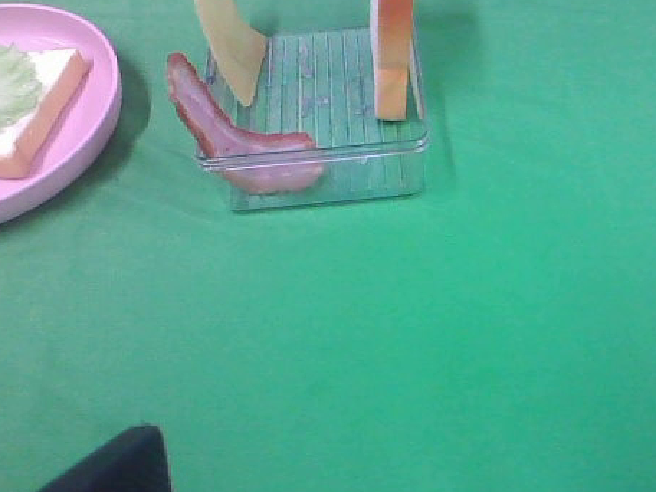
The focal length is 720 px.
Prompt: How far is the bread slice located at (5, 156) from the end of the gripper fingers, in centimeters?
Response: The bread slice located at (5, 156) is 41.9 cm away.

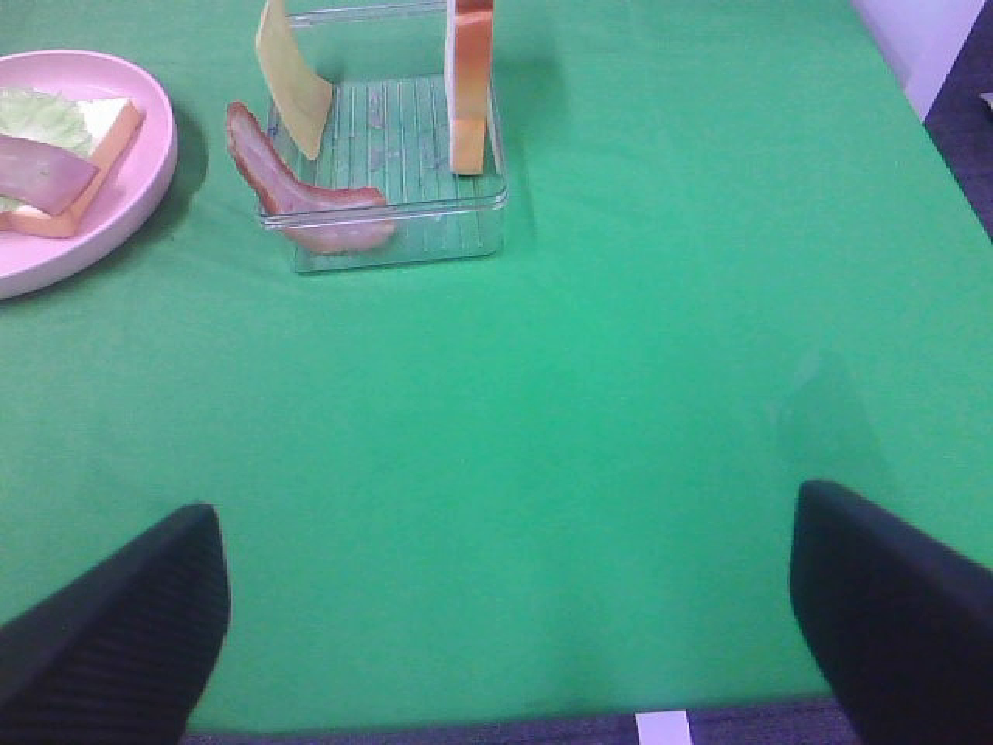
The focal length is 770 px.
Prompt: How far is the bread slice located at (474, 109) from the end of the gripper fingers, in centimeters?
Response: The bread slice located at (474, 109) is 36.1 cm away.

